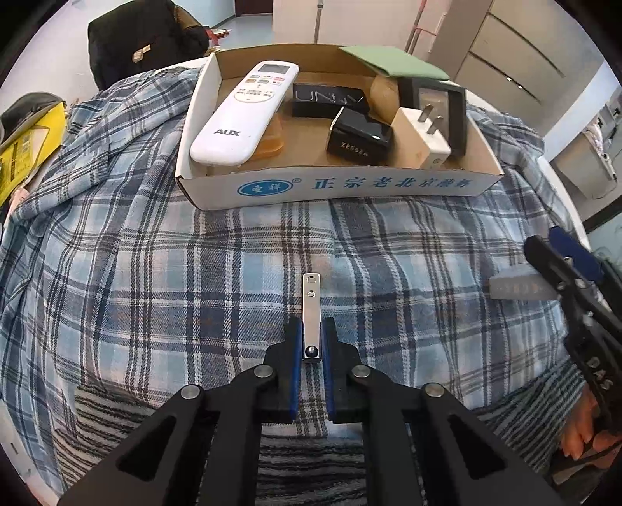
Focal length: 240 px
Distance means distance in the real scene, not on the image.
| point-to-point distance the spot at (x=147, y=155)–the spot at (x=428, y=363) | 26.7 centimetres. |
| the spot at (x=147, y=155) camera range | 15.6 centimetres. |
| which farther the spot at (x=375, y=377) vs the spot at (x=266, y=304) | The spot at (x=266, y=304). |
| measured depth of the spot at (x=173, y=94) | 17.8 centimetres. |
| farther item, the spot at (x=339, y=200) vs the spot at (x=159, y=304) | The spot at (x=339, y=200). |
